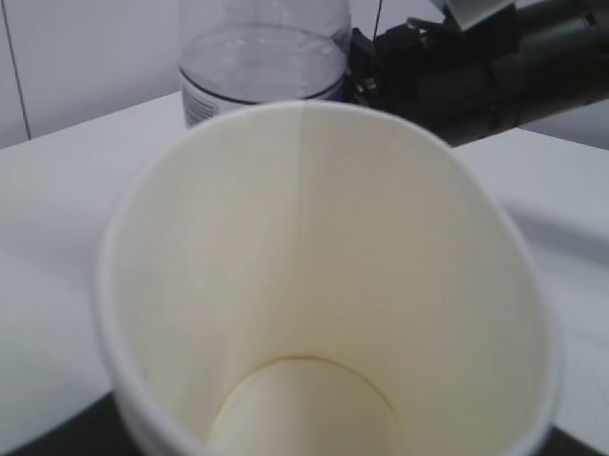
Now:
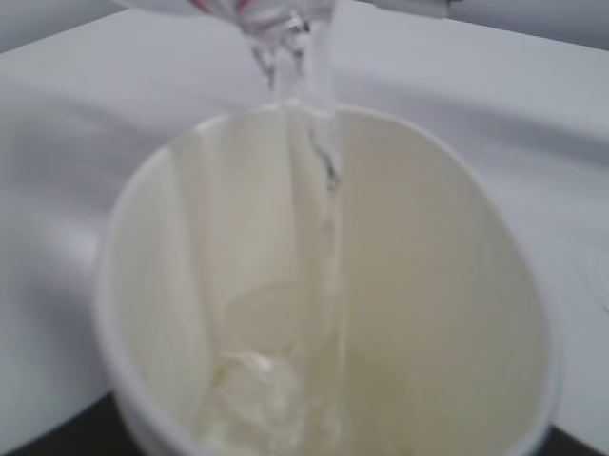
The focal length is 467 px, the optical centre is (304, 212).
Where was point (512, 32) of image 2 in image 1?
[522, 130]
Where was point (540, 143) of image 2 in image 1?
[552, 242]
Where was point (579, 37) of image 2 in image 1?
[587, 137]
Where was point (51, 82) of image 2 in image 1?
[94, 163]
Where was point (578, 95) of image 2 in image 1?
[587, 195]
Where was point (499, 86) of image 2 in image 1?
[510, 183]
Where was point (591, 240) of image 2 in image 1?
[603, 346]
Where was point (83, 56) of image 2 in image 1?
[123, 139]
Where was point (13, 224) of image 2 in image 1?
[50, 301]
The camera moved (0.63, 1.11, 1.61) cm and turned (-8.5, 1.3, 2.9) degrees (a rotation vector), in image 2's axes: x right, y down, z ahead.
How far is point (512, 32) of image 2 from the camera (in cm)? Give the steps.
In image 1: (522, 130)
Lens distortion: small
With the camera's turn undone = (522, 130) rotated by (8.5, -1.3, -2.9) degrees = (511, 46)
Disparity in y = 46 − 32 = 14 px
Pixels from centre = 46 − 212 = -166 px
Depth = (focal length × move down − pixels from centre × move ahead) / disparity = (467 × 1.11 − (-166) × 1.61) / 14 = (518.37 − (-267.26)) / 14 = 785.63 / 14 = 56.1 cm
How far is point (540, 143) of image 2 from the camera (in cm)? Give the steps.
In image 1: (552, 242)
Lens distortion: small
With the camera's turn undone = (552, 242) rotated by (8.5, -1.3, -2.9) degrees = (539, 160)
Disparity in y = 160 − 143 = 17 px
Pixels from centre = 160 − 212 = -52 px
Depth = (focal length × move down − pixels from centre × move ahead) / disparity = (467 × 1.11 − (-52) × 1.61) / 17 = (518.37 − (-83.72)) / 17 = 602.09 / 17 = 35.4 cm
